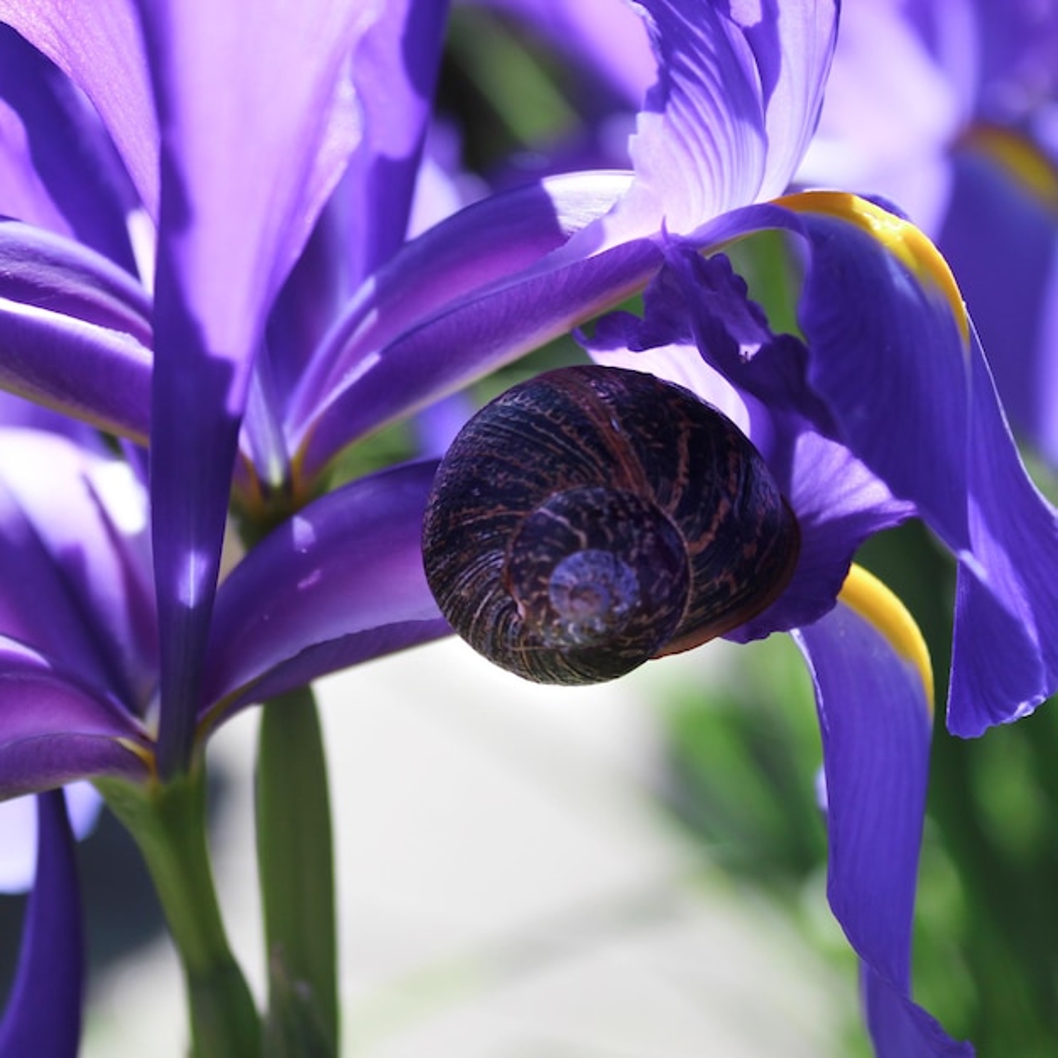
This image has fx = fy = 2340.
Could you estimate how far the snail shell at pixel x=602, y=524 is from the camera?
about 16.6 cm
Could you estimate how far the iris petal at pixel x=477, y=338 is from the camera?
about 19.2 cm
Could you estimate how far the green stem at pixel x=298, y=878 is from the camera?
about 20.1 cm
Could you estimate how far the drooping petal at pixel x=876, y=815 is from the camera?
about 18.5 cm
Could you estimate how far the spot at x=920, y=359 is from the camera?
about 16.8 cm
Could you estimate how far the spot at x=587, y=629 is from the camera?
about 16.6 cm
